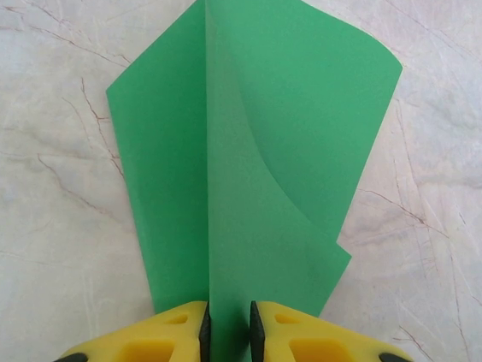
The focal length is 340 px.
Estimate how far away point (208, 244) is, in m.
0.104
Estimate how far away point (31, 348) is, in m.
0.085
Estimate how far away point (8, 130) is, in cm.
10.1
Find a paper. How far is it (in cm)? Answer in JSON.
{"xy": [298, 84], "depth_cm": 13.8}
